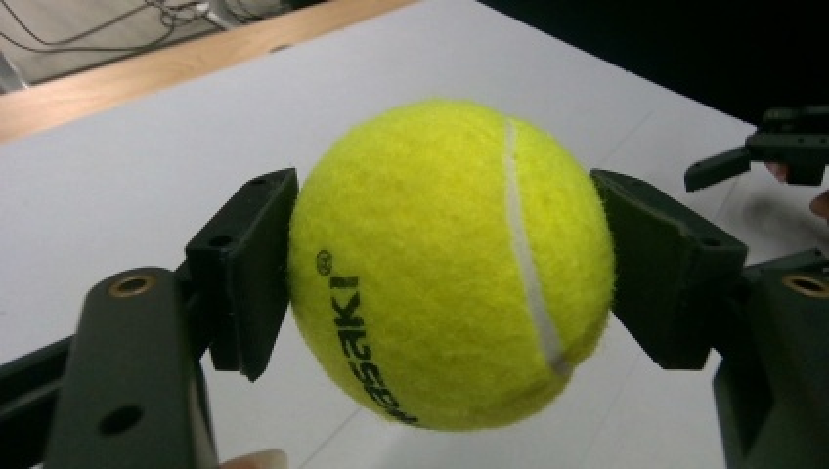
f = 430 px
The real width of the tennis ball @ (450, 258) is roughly 5.6 cm.
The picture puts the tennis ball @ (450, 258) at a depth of 6.0 cm.
